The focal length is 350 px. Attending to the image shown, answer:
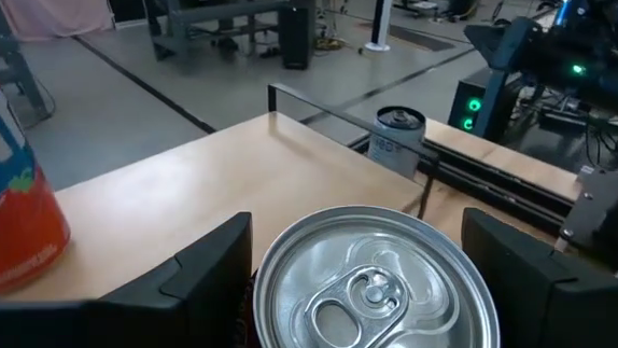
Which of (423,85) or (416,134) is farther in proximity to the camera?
(423,85)

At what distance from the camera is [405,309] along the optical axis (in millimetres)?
77

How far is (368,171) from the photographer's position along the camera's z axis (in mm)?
306

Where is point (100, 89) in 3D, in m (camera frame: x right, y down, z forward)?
(-1.736, -0.702, 2.913)

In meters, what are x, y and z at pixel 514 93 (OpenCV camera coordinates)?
(1.123, -0.442, 1.867)

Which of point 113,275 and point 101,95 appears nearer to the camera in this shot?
point 113,275

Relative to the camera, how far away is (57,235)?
0.212 meters

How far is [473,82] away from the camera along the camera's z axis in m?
1.891

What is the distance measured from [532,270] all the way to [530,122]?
2725 millimetres

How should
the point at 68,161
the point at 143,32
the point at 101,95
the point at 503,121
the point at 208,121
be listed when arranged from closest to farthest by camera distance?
1. the point at 503,121
2. the point at 68,161
3. the point at 208,121
4. the point at 101,95
5. the point at 143,32

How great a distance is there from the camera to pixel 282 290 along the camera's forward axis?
0.083 meters

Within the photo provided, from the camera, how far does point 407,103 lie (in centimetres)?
283.0

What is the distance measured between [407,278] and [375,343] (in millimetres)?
17

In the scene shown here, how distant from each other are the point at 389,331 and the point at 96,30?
5179 millimetres

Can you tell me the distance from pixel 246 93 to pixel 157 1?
4.324 feet

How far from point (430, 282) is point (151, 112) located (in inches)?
111.56

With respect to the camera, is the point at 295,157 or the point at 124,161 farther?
the point at 124,161

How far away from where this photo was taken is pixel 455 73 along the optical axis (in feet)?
11.264

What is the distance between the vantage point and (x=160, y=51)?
11.904ft

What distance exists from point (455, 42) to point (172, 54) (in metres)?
3.408

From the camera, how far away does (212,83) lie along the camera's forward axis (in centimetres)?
309.3

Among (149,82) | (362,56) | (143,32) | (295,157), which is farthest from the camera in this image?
(143,32)

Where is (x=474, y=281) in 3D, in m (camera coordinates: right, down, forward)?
(0.039, 0.025, 0.081)
